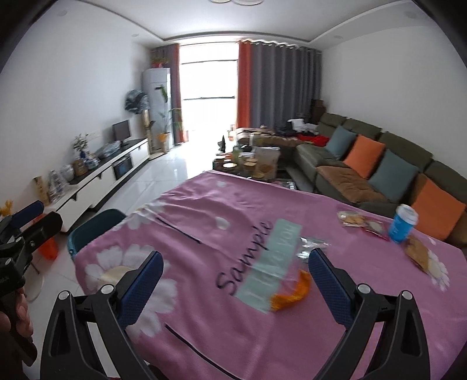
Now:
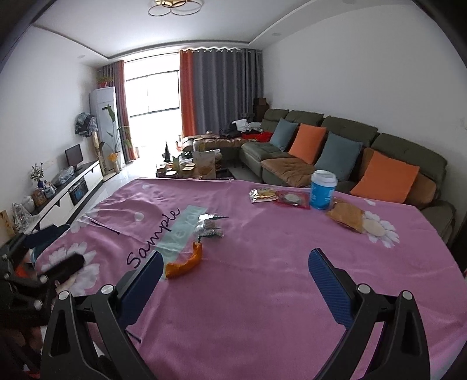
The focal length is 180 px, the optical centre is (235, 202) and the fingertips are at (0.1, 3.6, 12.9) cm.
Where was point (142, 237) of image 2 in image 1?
[232, 253]
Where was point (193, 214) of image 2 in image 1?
[288, 231]
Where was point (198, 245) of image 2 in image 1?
[307, 276]
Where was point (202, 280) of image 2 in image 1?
[308, 314]
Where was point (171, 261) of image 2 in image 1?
[276, 291]
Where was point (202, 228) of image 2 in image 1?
[308, 254]
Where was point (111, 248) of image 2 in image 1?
[192, 262]
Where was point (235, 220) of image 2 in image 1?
[333, 246]
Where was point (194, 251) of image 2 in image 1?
[302, 281]
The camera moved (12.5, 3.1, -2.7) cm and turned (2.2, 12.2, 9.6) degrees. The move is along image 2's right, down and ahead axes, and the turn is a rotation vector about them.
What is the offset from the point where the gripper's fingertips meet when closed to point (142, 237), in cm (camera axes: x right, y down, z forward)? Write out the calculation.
In image 1: (232, 253)
Lens distortion: too large to triangulate
Depth ≈ 29.7 cm
Right of the camera ≈ -17.2 cm
Down from the camera ≈ 6.6 cm
From the fingertips = (right, down, depth) − fingertips = (-17.2, 6.6, 29.7) − (0.1, 3.6, 12.9) = (-17.3, 3.0, 16.8) cm
If I closed now, would that point be between the fingertips? no
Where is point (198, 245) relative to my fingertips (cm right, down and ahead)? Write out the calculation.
In image 1: (307, 276)
Lens distortion: too large to triangulate
Depth ≈ 26.3 cm
Right of the camera ≈ -5.7 cm
Down from the camera ≈ 6.6 cm
From the fingertips = (right, down, depth) − fingertips = (-5.7, 6.6, 26.3) − (0.1, 3.6, 12.9) = (-5.8, 3.0, 13.4) cm
If I closed now, would that point be between the fingertips? no
